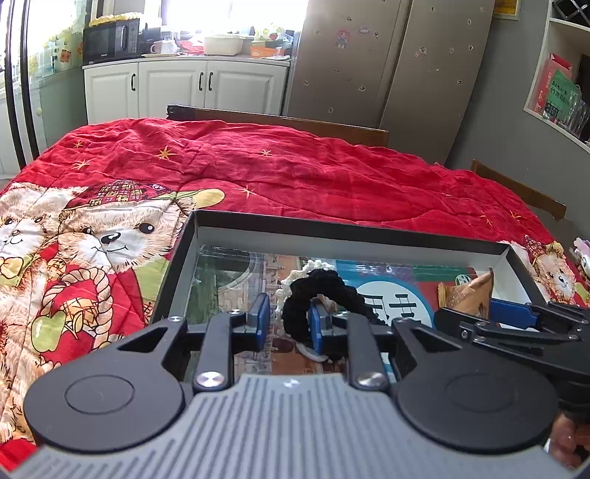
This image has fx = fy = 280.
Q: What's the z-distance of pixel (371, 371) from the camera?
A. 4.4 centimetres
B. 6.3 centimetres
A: B
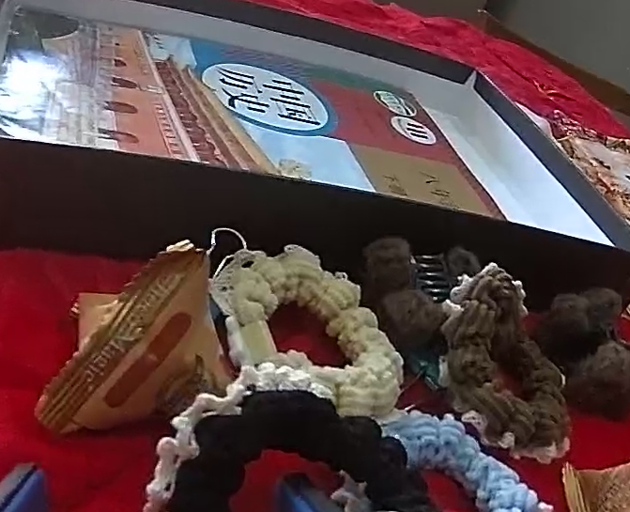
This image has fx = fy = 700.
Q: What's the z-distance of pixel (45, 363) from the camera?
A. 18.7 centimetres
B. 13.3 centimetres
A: A
